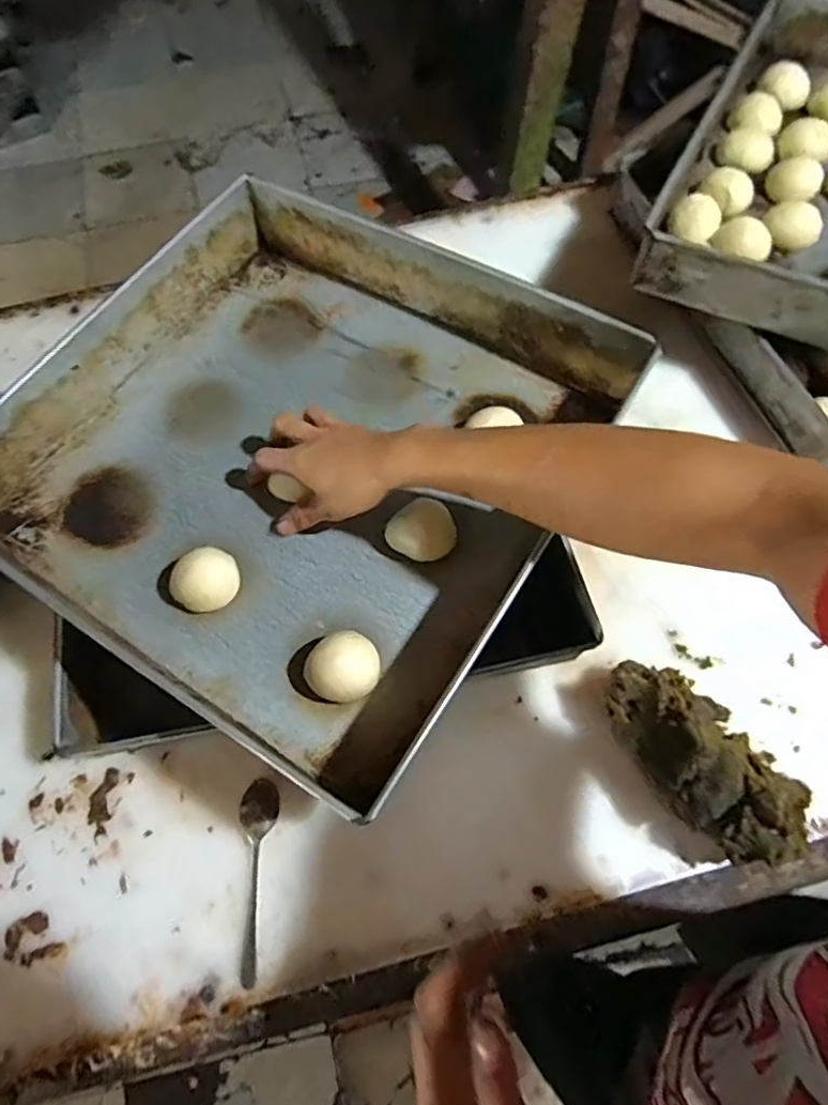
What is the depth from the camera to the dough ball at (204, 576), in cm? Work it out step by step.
Edges: (167, 580), (241, 580)
Real span parallel to the image plane ≈ 5.7 cm
Apparent span = 241 − 167 = 74 px
Focal length ≈ 600 px
Depth = focal length × real span / apparent span = 600 × 5.7 / 74 = 46.2 cm
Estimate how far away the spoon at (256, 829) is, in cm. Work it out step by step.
Edges: (254, 779), (253, 988)
Real span parallel to the image plane ≈ 15.3 cm
Apparent span = √((254 − 253)² + (988 − 779)²) = 209 px
Depth = focal length × real span / apparent span = 600 × 15.3 / 209 = 43.9 cm
